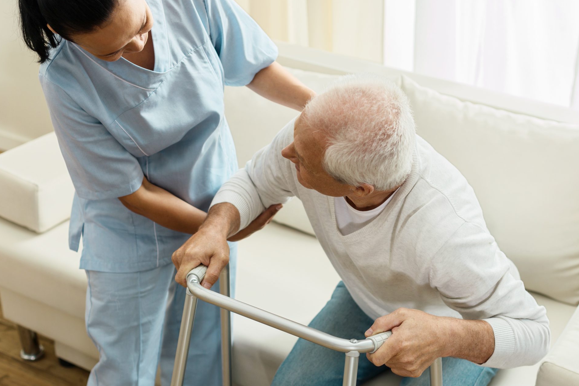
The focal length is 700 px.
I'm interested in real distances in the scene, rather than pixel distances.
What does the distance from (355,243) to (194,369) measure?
570 mm

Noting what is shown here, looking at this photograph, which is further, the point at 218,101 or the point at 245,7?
the point at 245,7

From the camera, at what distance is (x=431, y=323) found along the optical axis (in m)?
1.07

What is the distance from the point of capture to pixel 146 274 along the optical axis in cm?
143

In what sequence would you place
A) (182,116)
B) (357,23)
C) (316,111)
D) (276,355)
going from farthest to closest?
1. (357,23)
2. (276,355)
3. (182,116)
4. (316,111)

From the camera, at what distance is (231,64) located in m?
1.45

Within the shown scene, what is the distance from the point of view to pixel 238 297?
1.74m

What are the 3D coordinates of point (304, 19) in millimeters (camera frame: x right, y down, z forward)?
(52, -614, 2458)

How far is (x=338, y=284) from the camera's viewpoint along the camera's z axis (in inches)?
64.3

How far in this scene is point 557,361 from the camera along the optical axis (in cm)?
126

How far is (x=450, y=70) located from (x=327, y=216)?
44.7 inches

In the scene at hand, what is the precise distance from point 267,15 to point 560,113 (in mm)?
1165

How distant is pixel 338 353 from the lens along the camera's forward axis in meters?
1.44

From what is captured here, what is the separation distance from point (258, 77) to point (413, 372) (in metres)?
0.73

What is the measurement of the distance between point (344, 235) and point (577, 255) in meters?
0.68

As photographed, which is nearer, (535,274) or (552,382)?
(552,382)

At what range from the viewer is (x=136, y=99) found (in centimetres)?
126

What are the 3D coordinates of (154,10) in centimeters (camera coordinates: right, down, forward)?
(-24, -33, 127)

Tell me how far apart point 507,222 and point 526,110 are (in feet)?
1.05

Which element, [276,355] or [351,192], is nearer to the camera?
[351,192]

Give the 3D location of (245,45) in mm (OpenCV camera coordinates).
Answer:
(-89, -300, 1422)

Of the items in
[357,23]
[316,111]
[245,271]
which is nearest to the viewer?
[316,111]

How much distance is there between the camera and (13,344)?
2.18m
